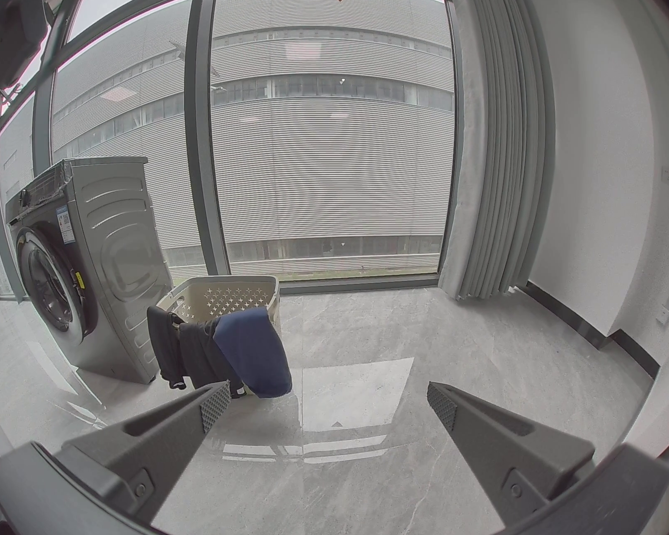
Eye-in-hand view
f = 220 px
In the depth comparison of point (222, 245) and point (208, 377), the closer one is point (208, 377).
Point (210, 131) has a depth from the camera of 94.3 cm.
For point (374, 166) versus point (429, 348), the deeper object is point (374, 166).
